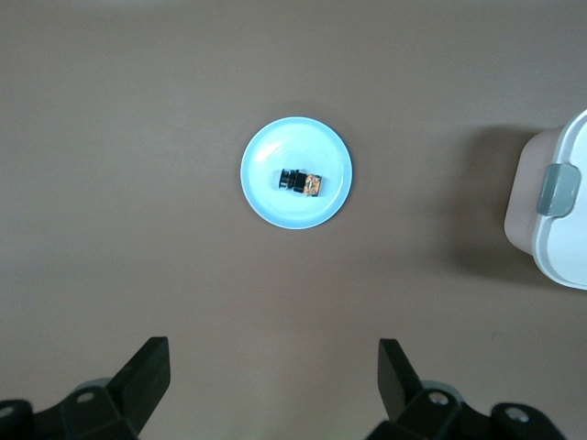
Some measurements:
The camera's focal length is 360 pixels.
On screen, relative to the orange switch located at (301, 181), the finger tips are lower.
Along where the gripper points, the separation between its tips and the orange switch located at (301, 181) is 43 cm.
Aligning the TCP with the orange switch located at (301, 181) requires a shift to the right.
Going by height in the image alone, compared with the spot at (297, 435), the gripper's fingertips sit higher.
